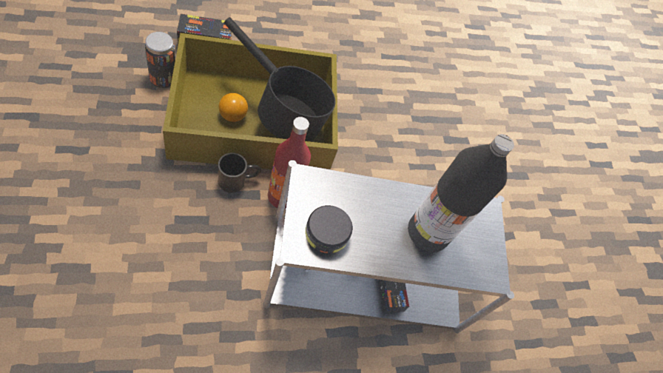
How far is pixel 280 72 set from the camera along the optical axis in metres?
1.312

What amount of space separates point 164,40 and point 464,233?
2.743 ft

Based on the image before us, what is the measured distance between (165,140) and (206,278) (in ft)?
1.081

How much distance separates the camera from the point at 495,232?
3.528ft

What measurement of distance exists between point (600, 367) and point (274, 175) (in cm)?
88.1

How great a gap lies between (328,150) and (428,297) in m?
0.414

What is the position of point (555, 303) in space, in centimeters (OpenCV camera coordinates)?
(54.9, 28.8, 131.6)

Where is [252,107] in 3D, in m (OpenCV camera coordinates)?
(-0.209, -0.209, 1.422)

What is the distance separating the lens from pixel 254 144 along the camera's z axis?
124.7 cm

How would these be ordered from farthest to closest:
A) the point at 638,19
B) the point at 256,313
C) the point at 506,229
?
1. the point at 638,19
2. the point at 506,229
3. the point at 256,313

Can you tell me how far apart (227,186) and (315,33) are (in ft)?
1.976

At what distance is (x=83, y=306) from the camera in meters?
1.097

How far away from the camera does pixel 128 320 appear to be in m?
1.101

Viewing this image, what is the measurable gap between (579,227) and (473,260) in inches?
22.49

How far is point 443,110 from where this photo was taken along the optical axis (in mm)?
1554

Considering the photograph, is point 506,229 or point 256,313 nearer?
point 256,313

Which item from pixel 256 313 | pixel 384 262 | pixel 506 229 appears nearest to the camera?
pixel 384 262

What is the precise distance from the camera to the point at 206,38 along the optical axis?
4.444 feet

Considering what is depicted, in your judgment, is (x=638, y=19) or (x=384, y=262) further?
(x=638, y=19)

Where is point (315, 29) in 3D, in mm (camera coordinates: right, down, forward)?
(-48, -470, 1612)

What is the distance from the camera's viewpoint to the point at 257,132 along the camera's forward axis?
1.386m

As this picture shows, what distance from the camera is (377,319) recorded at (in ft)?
3.956
